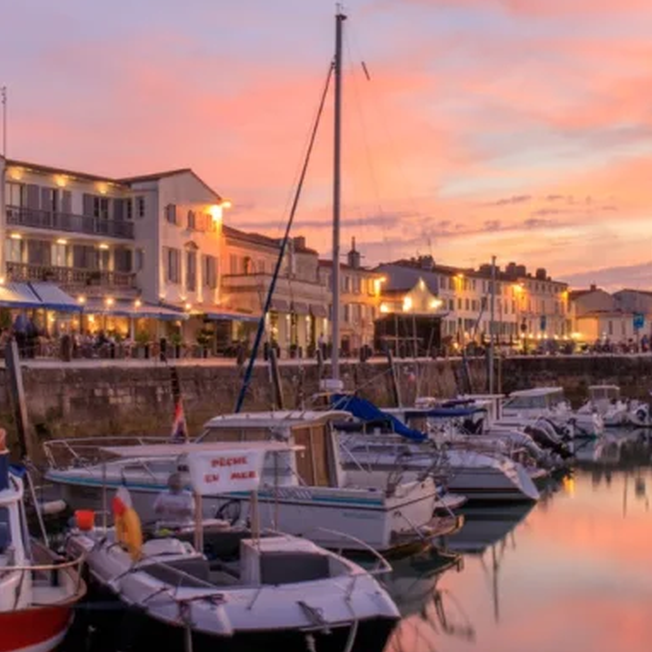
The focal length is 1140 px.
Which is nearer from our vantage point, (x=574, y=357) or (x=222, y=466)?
(x=222, y=466)

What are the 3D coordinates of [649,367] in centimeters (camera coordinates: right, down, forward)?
(2161, 280, 7570)

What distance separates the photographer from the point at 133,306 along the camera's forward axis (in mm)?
50519

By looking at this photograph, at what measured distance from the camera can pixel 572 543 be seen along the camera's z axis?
1085 inches

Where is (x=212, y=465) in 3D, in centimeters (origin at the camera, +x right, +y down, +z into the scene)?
(-137, 168, 1373)

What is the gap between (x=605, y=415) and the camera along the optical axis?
64.9m

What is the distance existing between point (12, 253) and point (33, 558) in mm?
35765

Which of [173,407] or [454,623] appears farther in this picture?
[173,407]

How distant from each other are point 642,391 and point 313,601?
213 feet

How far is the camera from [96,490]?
86.2 ft

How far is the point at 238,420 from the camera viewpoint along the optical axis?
75.7 feet

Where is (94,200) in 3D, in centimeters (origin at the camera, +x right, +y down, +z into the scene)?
(-1082, -586, 5389)

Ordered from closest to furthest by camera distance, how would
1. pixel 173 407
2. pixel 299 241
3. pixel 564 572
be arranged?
pixel 564 572
pixel 173 407
pixel 299 241

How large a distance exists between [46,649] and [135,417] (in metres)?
24.3

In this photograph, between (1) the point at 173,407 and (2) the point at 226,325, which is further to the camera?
(2) the point at 226,325

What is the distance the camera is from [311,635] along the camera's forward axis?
13508mm

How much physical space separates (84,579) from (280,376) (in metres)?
31.0

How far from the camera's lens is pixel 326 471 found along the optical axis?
2361cm

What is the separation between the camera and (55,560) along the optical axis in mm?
15867

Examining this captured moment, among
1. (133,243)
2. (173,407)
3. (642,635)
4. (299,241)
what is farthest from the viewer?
(299,241)

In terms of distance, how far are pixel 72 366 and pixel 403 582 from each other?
17.1m

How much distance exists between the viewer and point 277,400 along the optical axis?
40115 mm

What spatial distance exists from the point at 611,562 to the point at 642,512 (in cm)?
846
